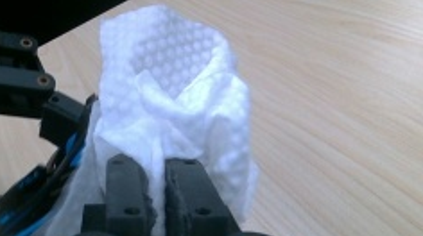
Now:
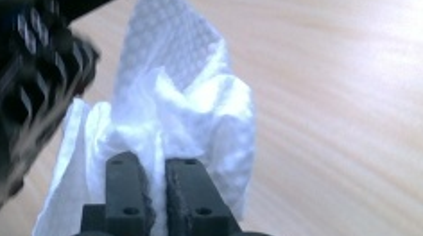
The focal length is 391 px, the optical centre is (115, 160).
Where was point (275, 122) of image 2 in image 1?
[342, 158]
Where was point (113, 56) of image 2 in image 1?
hidden
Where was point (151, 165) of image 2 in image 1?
moved
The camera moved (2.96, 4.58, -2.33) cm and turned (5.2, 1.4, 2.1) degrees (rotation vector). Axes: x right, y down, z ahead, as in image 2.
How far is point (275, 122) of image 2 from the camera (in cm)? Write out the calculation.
In image 1: (342, 158)
Lens distortion: small
With the camera's turn undone = (342, 158) rotated by (-5.2, -1.4, -2.1) degrees = (330, 185)
Parallax in y = 185 - 122 = 63 px
Pixels from centre = 185 - 160 = 25 px
Depth = (focal length * move down - pixels from centre * move ahead) / parallax = (391 * 4.58 - 25 * (-2.33)) / 63 = (1790.78 - (-58.25)) / 63 = 1849.03 / 63 = 29.3 cm
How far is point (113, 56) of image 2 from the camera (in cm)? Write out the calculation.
In image 1: hidden, so can't triangulate
Depth by eye: about 43.4 cm
